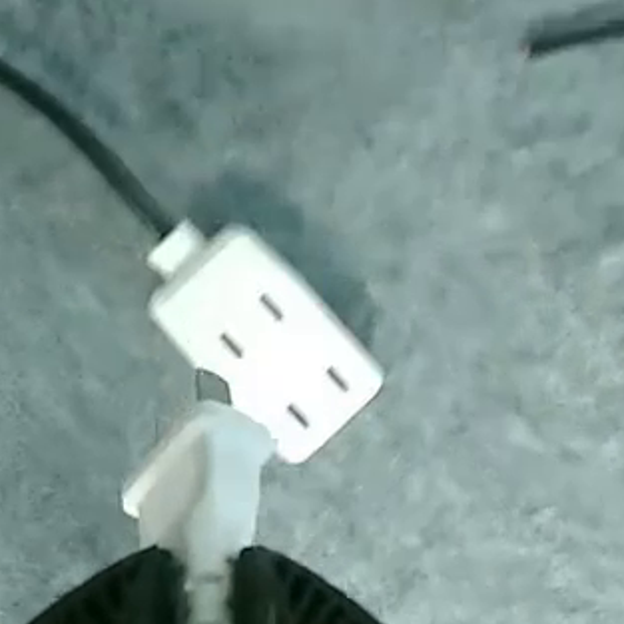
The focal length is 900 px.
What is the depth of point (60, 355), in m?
0.213
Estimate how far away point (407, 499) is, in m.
0.228
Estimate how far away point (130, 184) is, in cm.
20.5
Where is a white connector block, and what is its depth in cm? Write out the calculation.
Location: (244, 317)
Edge pixels: (167, 237), (345, 423)
Size in the image = sqrt((345 - 167)^2 + (423 - 237)^2) = 257 px
Physical size: about 5.7 cm
Depth = focal length * physical size / size in the image = 900 * 5.7 / 257 = 20.0 cm
